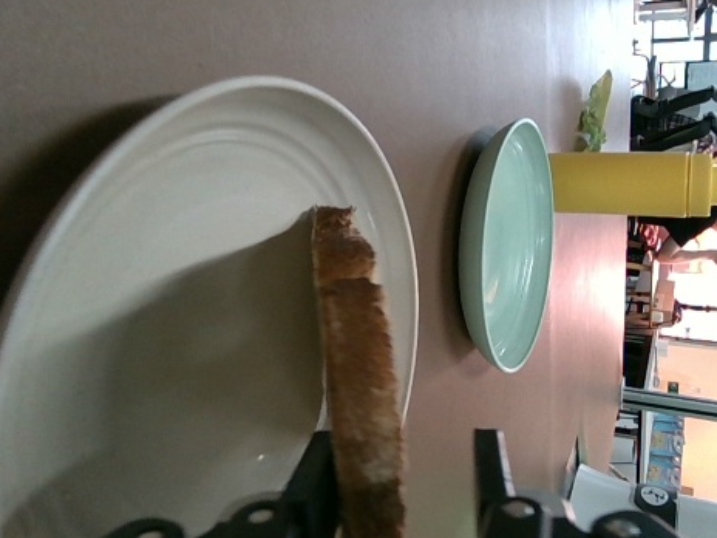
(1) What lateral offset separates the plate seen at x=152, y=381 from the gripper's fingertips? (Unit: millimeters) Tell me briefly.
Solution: From here, 78 millimeters to the left.
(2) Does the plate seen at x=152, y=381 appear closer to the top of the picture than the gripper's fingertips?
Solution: Yes.
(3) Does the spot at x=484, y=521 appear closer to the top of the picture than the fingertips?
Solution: No.
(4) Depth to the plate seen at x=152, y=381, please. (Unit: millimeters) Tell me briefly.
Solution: 178 millimeters, roughly.
